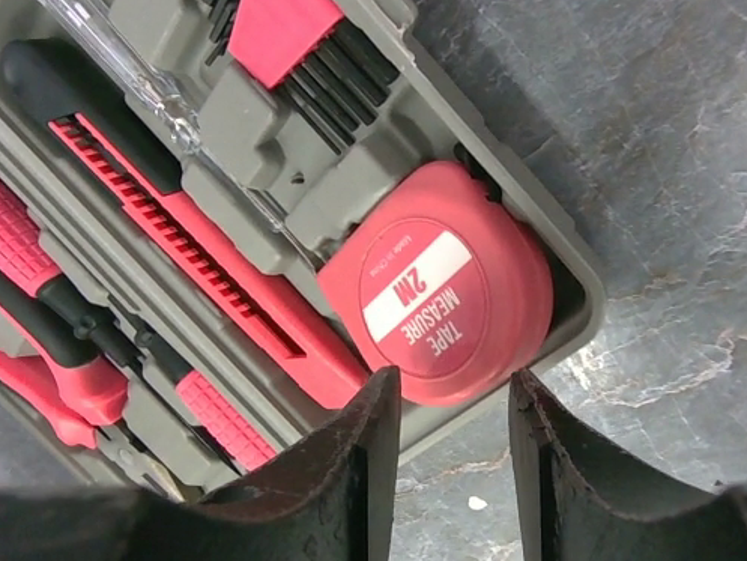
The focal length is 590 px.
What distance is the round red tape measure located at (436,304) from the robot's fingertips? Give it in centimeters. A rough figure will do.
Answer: Approximately 2 centimetres
